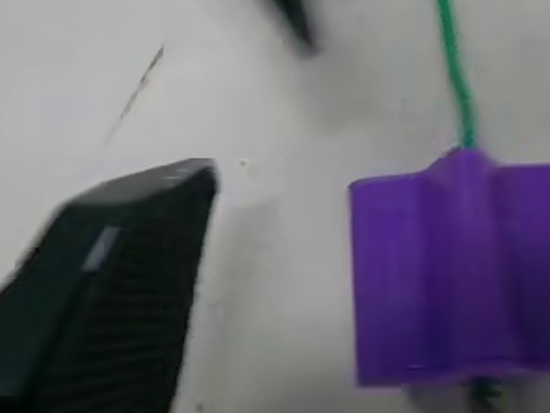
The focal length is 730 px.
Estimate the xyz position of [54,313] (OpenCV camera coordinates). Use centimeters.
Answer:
(-1.8, 0.9, 6.7)

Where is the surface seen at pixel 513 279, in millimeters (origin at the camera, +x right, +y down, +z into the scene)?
(30, 9, 91)

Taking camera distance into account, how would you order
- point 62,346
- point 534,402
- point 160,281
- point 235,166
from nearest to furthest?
point 62,346
point 160,281
point 534,402
point 235,166

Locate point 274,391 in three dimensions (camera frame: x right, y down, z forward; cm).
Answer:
(0.0, 2.7, 11.4)

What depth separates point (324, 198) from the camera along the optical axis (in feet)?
0.41

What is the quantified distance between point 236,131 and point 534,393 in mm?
65

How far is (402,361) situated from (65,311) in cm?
4.3

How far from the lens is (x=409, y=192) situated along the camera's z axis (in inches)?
3.85

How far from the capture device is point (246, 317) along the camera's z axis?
119 millimetres

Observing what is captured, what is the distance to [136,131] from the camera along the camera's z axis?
135 millimetres

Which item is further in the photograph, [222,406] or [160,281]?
[222,406]

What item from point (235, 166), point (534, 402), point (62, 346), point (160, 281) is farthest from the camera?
point (235, 166)

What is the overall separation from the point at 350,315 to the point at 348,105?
0.04 meters

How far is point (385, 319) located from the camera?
0.307ft

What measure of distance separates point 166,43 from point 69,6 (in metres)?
0.02

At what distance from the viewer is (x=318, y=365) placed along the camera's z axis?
0.11m

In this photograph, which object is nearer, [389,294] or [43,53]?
[389,294]

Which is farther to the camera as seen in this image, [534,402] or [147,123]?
[147,123]

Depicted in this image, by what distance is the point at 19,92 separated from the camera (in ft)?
0.47

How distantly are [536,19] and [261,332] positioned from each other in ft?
0.24

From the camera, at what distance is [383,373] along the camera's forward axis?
9.2 centimetres

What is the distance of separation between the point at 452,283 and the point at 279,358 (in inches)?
1.43

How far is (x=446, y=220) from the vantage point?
0.09m
